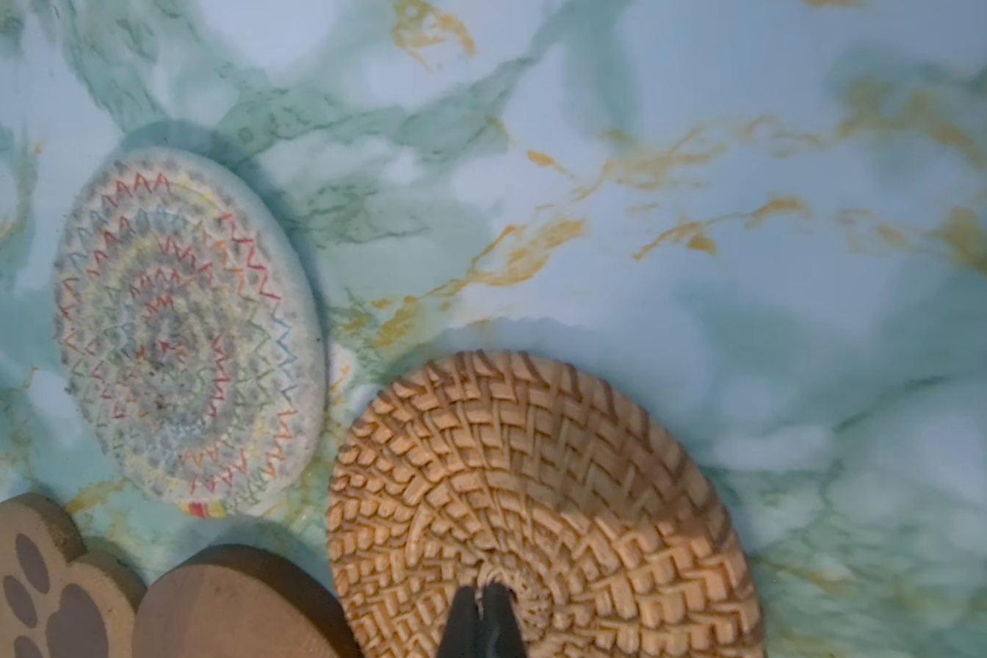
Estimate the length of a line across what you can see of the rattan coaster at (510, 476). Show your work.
True span ≈ 10.1 cm
Opposite edges: (333, 474), (764, 650)
Span in pixels = √((764 - 333)² + (650 - 474)²) = 466 px
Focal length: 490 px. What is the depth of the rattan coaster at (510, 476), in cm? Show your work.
Depth = focal length · true span / span in pixels = 490 · 10.1 / 466 = 10.6 cm
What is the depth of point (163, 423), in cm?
15.4
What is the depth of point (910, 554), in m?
0.090
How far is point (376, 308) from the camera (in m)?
0.125
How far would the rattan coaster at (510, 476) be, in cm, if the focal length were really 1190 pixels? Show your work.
Depth = focal length · true span / span in pixels = 1190 · 10.1 / 466 = 25.8 cm
